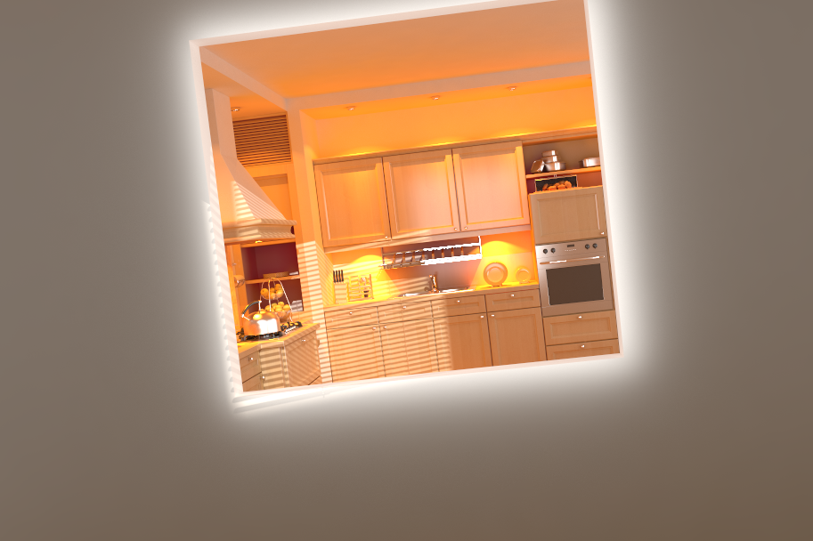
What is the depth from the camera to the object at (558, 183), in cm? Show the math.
Edge pixels: (535, 185), (577, 181)
Real span across the line of sight: about 35.6 cm
Span in pixels = sqrt((577 - 535)^2 + (185 - 181)^2) = 42 px
Focal length: about 790 px
Depth = focal length * real span / span in pixels = 790 * 35.6 / 42 = 669.6 cm
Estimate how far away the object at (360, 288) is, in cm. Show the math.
Edge pixels: (346, 288), (372, 288)
Real span across the line of sight: about 22.8 cm
Span in pixels = 372 - 346 = 26 px
Depth = focal length * real span / span in pixels = 790 * 22.8 / 26 = 692.8 cm
